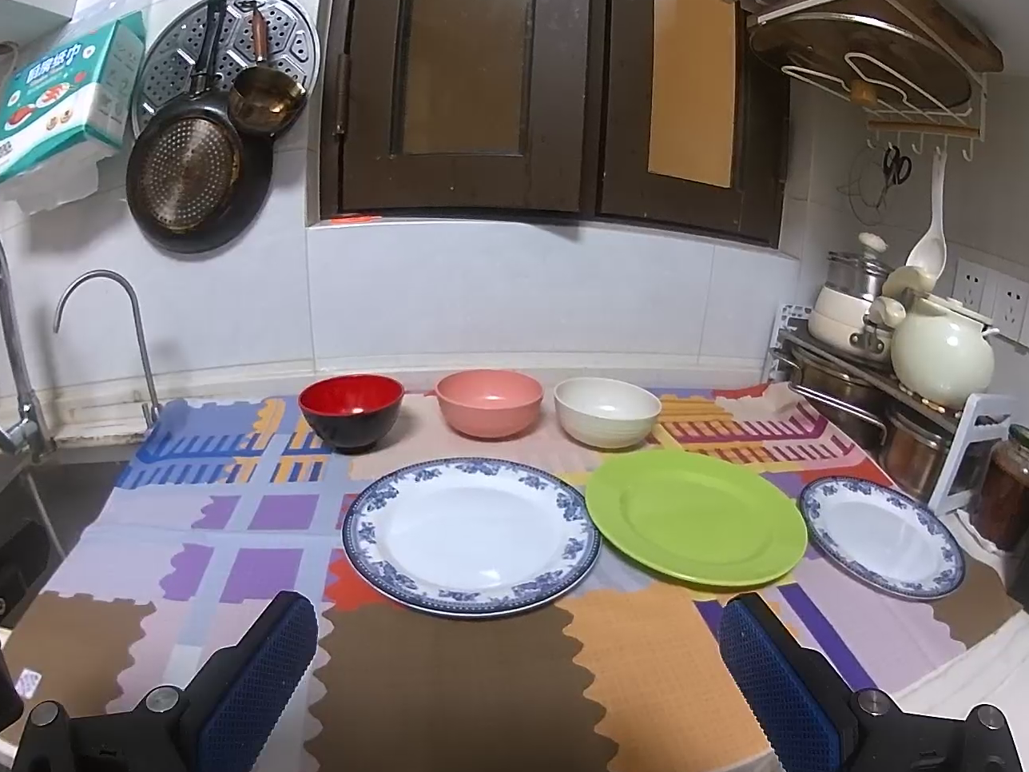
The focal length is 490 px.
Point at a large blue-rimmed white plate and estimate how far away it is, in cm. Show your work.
Position in the image: (454, 535)
Endpoints: (343, 537), (599, 537)
Size in the image = 599 - 343 = 256 px
Physical size ≈ 21.2 cm
Depth = focal length · physical size / size in the image = 490 · 21.2 / 256 = 40.6 cm
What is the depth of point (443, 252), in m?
0.604
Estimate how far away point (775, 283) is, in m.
0.706
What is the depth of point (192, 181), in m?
0.444
